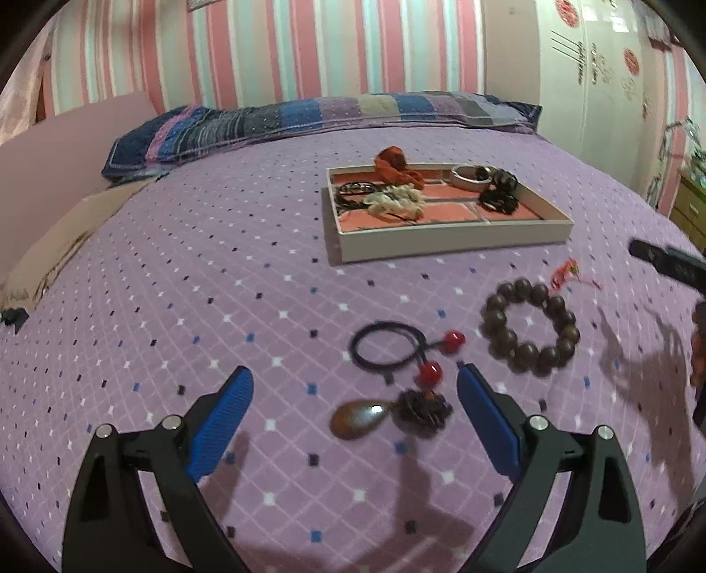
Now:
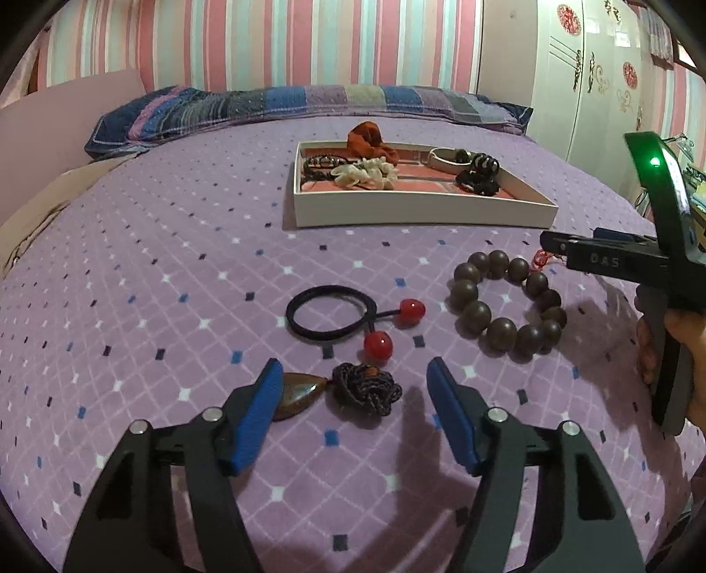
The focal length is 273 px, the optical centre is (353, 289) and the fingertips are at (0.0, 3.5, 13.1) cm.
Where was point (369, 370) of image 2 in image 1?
[427, 395]
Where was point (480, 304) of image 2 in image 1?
[508, 332]
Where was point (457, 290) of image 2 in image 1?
[489, 320]
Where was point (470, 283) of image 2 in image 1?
[499, 312]
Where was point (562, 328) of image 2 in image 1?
[576, 344]
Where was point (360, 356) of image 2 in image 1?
[416, 381]
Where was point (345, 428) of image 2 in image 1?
[410, 439]
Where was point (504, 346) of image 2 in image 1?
[528, 364]
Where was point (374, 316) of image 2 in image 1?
[424, 347]
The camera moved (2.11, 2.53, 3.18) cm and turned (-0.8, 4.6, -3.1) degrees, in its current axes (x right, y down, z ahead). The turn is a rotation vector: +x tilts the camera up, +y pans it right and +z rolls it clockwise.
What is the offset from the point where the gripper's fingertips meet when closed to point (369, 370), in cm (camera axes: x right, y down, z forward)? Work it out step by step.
Same point in image 1: (427, 395)
Lens distortion: too large to triangulate
Depth ≈ 12.4 cm
Right of the camera = (x - centre x) * depth / focal length = (369 - 353) * 12.4 / 273 = 0.7 cm
Down from the camera = (y - centre y) * depth / focal length = (370 - 289) * 12.4 / 273 = 3.7 cm
From the fingertips = (right, down, depth) - fingertips = (0.7, 3.7, 12.4) - (0.0, 3.5, 13.1) = (0.7, 0.2, -0.7) cm
If I closed now, would that point be between the fingertips? yes
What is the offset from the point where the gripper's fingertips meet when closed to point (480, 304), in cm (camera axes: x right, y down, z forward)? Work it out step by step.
Same point in image 1: (508, 332)
Lens distortion: too large to triangulate
Depth ≈ 15.4 cm
Right of the camera ≈ 7.8 cm
Down from the camera ≈ 1.0 cm
From the fingertips = (right, down, depth) - fingertips = (7.8, 1.0, 15.4) - (0.0, 3.5, 13.1) = (7.8, -2.5, 2.3) cm
If I closed now, would that point be between the fingertips? no
